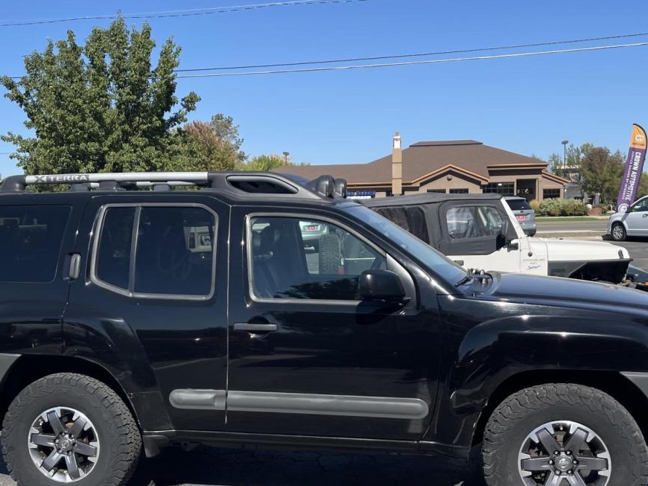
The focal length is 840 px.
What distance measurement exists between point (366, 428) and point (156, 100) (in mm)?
30142

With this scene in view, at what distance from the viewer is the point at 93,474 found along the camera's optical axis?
4.96 metres

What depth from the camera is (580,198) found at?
245 ft

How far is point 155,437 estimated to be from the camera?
4.98 metres

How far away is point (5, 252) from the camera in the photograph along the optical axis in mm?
5247

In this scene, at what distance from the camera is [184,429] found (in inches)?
195

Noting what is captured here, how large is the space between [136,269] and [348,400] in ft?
5.00

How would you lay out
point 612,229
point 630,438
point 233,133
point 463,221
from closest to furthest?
point 630,438 < point 463,221 < point 612,229 < point 233,133

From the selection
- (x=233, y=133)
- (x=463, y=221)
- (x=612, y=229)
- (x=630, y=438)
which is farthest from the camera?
(x=233, y=133)

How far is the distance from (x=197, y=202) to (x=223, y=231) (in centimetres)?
26

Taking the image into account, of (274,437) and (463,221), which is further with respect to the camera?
(463,221)

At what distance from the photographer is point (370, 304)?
475cm

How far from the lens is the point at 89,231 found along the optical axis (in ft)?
17.0

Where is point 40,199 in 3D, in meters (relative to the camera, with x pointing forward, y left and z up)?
(5.32, 1.83, 0.28)

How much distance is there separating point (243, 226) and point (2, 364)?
1.73 m

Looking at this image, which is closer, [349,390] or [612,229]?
[349,390]

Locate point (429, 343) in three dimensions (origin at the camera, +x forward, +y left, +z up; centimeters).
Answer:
(471, -59, -57)

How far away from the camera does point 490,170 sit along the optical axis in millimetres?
65706

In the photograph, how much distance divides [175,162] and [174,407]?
2912cm

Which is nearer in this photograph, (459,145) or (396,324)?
(396,324)

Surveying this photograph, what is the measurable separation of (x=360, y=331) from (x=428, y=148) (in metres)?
70.8

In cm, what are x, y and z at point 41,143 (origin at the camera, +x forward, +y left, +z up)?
(3234, 1105, 390)

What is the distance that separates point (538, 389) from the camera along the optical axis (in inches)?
184
